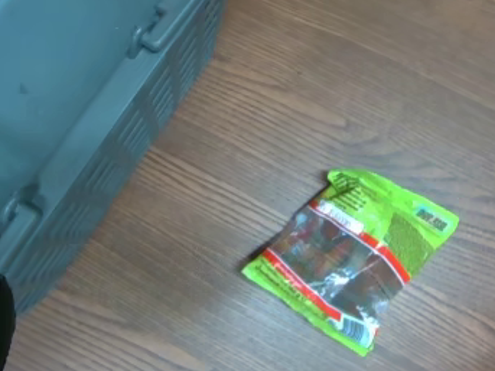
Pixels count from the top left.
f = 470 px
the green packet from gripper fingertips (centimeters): 36.8
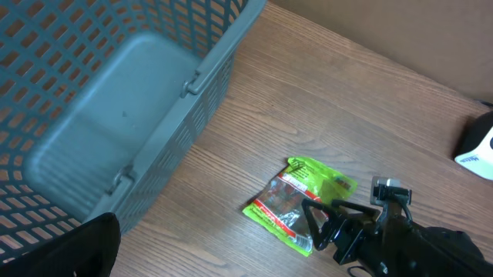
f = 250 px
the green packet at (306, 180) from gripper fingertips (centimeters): 37.0
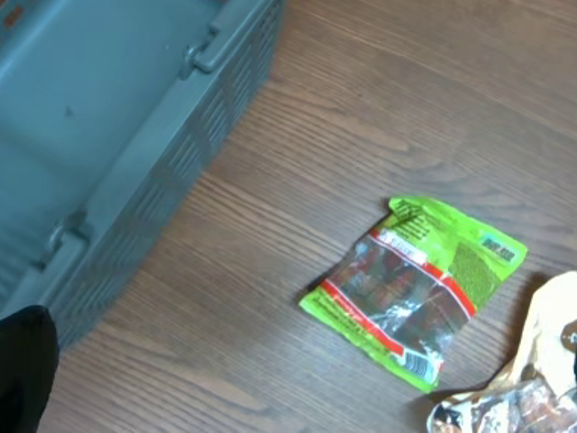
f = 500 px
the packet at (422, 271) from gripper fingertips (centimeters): 36.5
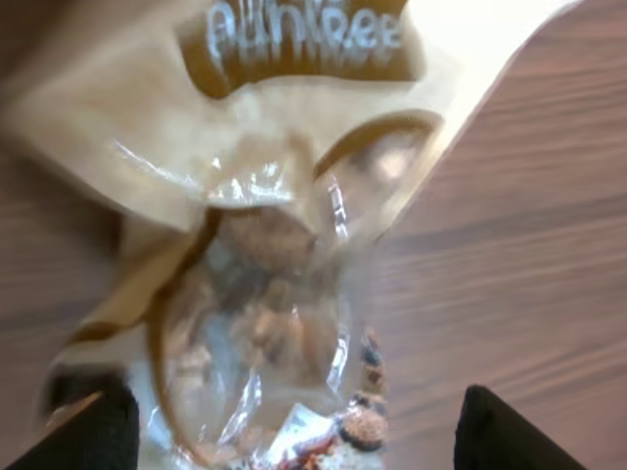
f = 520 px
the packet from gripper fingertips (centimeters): 7.6
